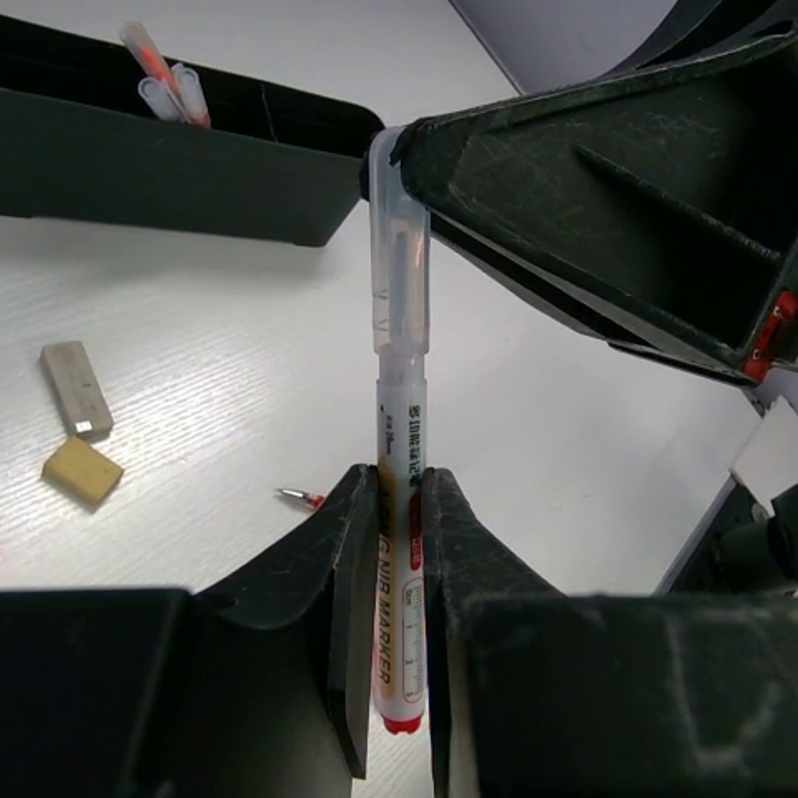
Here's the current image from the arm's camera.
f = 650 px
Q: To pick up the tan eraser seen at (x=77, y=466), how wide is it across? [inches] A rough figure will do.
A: I'd estimate 1 in.
